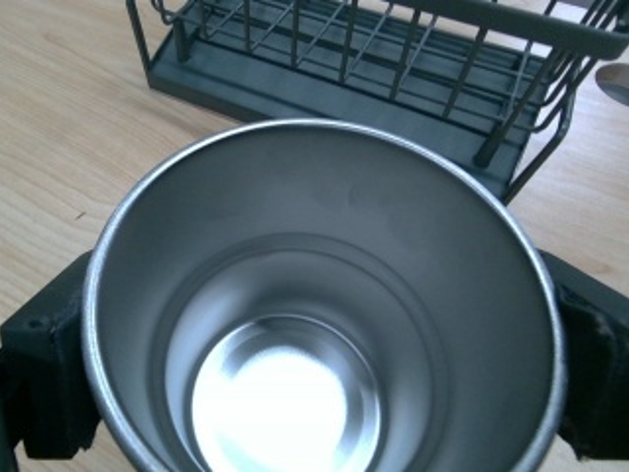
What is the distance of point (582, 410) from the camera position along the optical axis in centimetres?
7.0

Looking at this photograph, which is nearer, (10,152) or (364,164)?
(364,164)

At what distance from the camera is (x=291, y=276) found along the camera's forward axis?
11.2 centimetres

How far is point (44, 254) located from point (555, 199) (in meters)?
0.277

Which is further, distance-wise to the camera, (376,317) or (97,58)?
(97,58)

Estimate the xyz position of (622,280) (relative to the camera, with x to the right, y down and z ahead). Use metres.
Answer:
(0.152, 0.022, 0.227)

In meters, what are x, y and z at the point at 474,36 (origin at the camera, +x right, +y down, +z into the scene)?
(0.119, -0.150, 0.331)

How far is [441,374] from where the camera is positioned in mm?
91

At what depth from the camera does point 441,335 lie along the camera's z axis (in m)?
0.092

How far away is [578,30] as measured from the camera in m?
0.156

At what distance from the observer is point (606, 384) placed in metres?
0.066

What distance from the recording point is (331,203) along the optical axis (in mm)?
95

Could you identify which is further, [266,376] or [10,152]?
[10,152]

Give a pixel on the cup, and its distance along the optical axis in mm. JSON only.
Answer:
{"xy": [321, 303], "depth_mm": 118}

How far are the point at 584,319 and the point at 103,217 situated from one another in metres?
0.217

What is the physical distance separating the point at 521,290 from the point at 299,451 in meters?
0.065

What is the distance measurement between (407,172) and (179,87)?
22.2cm

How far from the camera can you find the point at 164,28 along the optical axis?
313 millimetres
